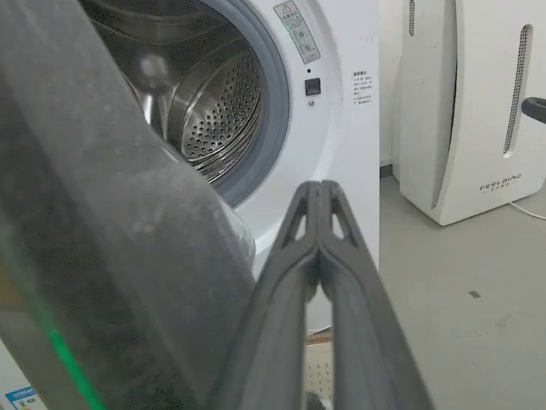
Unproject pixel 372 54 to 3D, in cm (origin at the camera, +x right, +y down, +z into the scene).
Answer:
(13.2, -20.4, 46.4)

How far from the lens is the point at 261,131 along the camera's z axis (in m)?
0.52

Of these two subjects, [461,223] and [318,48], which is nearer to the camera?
[318,48]

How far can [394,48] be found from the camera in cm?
99.5

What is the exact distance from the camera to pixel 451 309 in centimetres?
71.8

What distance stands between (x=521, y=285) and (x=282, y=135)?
631 millimetres

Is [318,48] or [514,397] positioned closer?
[318,48]

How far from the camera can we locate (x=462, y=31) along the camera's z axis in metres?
0.66

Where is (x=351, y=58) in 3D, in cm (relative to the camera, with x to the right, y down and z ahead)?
(10.3, -19.5, 46.0)

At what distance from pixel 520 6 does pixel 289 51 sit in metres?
0.56

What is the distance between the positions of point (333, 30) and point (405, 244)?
626 mm

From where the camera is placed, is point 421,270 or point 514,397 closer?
point 514,397

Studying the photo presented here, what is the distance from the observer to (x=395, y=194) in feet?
3.62

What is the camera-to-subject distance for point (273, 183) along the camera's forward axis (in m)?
0.54

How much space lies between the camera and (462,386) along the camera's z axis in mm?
585

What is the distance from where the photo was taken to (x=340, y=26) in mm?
436

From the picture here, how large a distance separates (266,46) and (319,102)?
0.11 metres

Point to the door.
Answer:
(39, 224)
